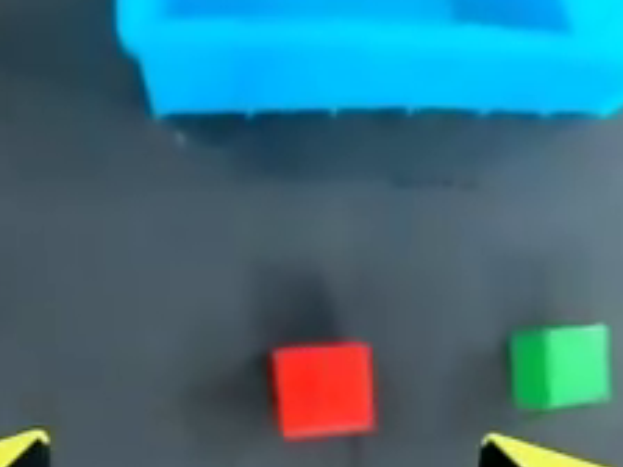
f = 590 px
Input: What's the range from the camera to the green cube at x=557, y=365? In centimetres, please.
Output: Roughly 19.9 cm
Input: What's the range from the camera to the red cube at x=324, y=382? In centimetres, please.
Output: Roughly 19.0 cm
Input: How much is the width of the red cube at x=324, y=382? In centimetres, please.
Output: Roughly 3.2 cm
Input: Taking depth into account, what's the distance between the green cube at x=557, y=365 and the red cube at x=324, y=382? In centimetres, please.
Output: Roughly 9.2 cm
